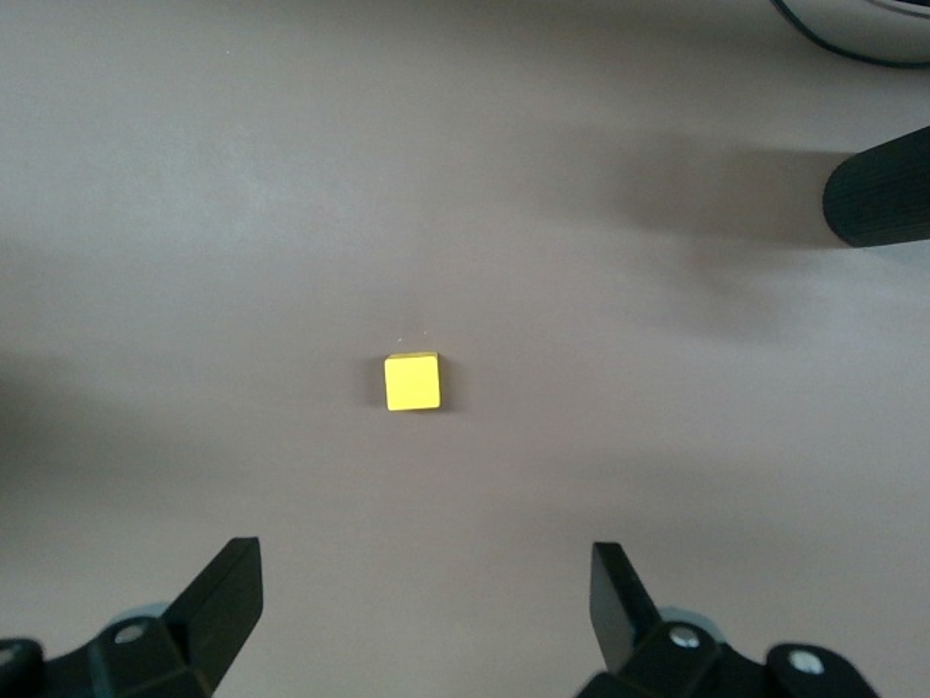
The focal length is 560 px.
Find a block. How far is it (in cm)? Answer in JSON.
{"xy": [411, 381], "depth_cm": 53.5}
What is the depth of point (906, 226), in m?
0.471
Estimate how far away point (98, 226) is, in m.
0.569
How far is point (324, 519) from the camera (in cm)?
59.7
